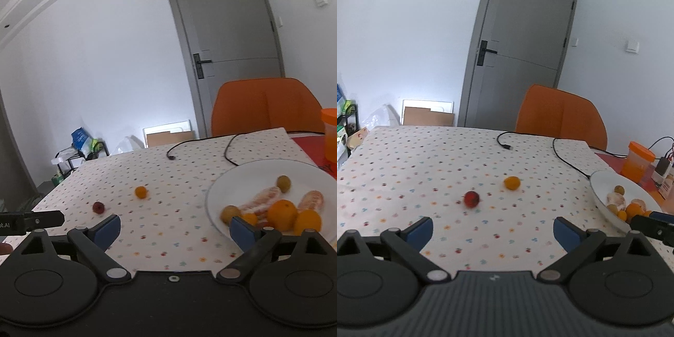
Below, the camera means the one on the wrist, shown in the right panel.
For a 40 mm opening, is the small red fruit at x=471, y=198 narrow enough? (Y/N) Y
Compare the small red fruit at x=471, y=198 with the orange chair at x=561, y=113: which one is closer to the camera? Should be the small red fruit.
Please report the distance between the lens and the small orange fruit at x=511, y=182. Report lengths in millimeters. The camera is 338 mm from the small orange fruit at x=511, y=182.
